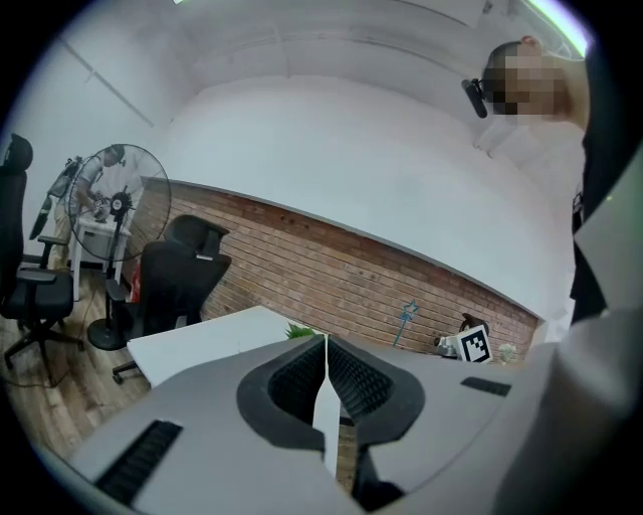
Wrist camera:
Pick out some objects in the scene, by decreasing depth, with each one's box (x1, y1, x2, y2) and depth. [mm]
1. black office chair: [165, 214, 229, 256]; 595 mm
2. green plant: [285, 324, 315, 339]; 504 mm

